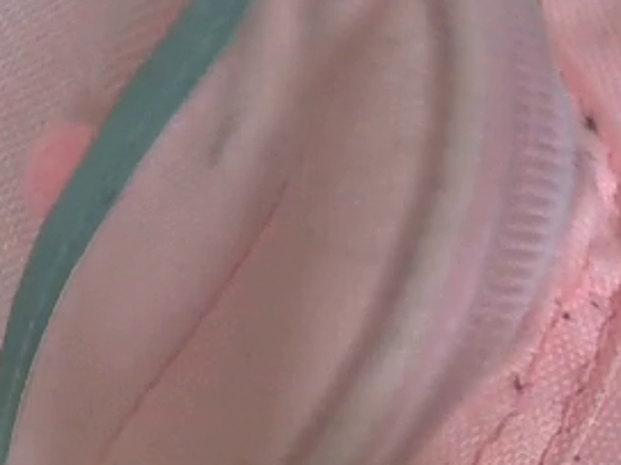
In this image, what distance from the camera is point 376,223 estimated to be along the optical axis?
3.39 inches

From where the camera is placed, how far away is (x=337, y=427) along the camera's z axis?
0.08m

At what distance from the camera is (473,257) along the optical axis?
0.08 meters

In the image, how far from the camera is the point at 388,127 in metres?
0.09

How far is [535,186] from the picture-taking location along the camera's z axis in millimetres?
86

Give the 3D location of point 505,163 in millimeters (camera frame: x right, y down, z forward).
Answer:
(17, -6, 85)

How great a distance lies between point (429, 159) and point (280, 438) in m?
0.03

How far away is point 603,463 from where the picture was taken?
3.69 inches

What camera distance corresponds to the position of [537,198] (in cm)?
8.6

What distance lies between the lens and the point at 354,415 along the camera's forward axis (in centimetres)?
8.2

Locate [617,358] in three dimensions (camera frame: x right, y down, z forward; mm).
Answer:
(32, 13, 97)

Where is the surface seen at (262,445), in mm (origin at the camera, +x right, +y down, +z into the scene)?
(-5, 21, 86)

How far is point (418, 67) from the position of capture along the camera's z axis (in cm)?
8.9
